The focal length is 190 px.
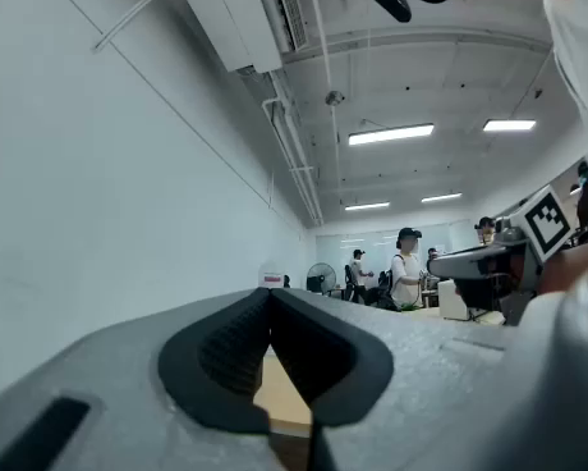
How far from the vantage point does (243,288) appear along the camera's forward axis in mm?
2022

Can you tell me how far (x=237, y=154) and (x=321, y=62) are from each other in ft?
5.46

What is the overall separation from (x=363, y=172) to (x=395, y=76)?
301.2 cm

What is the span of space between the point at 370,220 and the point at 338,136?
330.3 centimetres

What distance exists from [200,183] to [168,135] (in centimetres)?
43.4

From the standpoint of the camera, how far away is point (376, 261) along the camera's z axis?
587.6 centimetres

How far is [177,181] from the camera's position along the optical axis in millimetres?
1052

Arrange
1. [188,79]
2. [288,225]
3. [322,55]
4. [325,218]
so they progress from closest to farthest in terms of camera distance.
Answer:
[188,79], [322,55], [288,225], [325,218]

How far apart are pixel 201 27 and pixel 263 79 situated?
829mm

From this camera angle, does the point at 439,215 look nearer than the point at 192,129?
No

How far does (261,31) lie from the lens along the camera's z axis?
94.9 centimetres

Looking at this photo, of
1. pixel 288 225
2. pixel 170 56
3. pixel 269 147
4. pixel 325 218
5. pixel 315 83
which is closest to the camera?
pixel 170 56

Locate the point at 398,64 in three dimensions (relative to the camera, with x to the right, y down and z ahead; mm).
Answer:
(1547, -2246, 1883)

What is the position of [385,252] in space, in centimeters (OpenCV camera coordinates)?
(280.3, 59.0, 584.1)

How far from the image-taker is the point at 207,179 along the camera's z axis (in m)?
1.38

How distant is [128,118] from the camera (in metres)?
0.64

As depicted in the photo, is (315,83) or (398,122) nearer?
(315,83)

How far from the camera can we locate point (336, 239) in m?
6.18

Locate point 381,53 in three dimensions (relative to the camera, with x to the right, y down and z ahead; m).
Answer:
(1.241, -2.267, 1.731)

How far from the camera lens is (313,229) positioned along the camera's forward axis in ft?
20.71

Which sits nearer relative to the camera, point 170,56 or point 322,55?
point 170,56

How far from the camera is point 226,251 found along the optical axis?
66.73 inches

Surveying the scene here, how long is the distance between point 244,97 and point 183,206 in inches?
71.11
